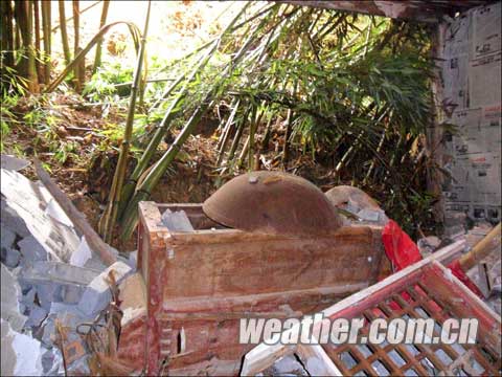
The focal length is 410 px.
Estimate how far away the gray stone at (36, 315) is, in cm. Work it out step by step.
Edge pixels: (39, 306), (31, 326)
True size ≈ 11.6 cm
Apparent size = √((39 - 31)² + (326 - 306)²) = 22 px
Depth = focal length × true size / apparent size = 410 × 11.6 / 22 = 216.2 cm
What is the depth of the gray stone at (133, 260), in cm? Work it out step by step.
Edge pixels: (134, 250), (134, 268)
True size ≈ 11.5 cm
Apparent size = 268 - 250 = 18 px
Depth = focal length × true size / apparent size = 410 × 11.5 / 18 = 261.9 cm
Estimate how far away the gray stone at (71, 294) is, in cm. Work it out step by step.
Edge pixels: (61, 292), (83, 292)
True size ≈ 12.4 cm
Apparent size = 83 - 61 = 22 px
Depth = focal length × true size / apparent size = 410 × 12.4 / 22 = 231.1 cm
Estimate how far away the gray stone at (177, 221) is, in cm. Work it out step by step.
Edge pixels: (161, 220), (191, 222)
True size ≈ 15.4 cm
Apparent size = √((191 - 161)² + (222 - 220)²) = 30 px
Depth = focal length × true size / apparent size = 410 × 15.4 / 30 = 210.5 cm
